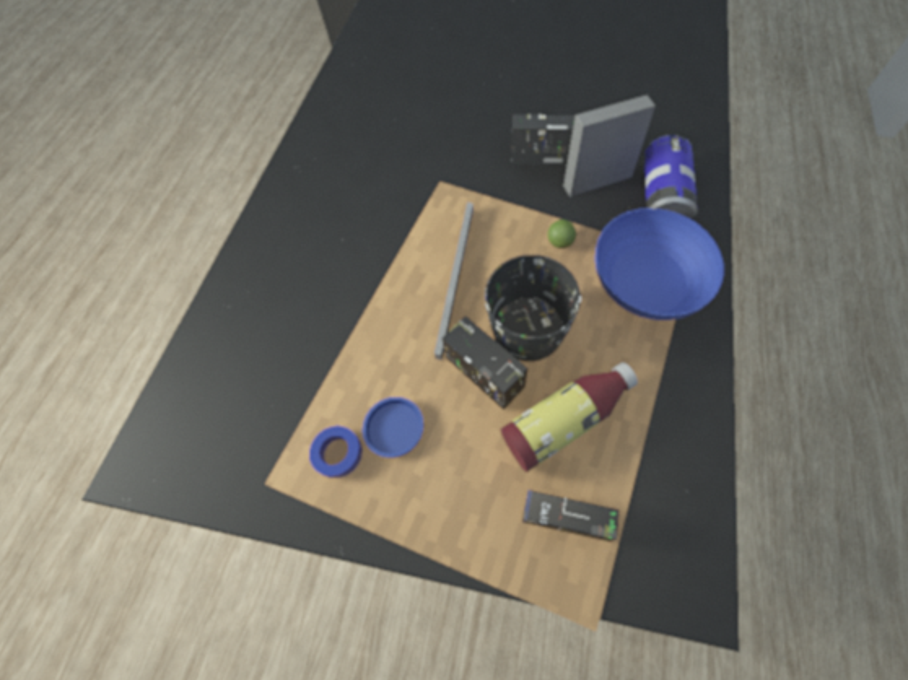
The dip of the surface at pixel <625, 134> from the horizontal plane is 90 deg.
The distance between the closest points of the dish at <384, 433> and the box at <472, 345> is 67 millimeters.
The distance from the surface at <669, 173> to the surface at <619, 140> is 83 millimeters.
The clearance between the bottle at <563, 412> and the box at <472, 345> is 22 millimeters.
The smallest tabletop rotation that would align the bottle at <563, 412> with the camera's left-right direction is 30 deg.
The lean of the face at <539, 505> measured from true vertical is 90 deg.
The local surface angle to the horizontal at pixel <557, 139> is 90 deg.
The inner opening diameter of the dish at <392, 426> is 61 millimeters.
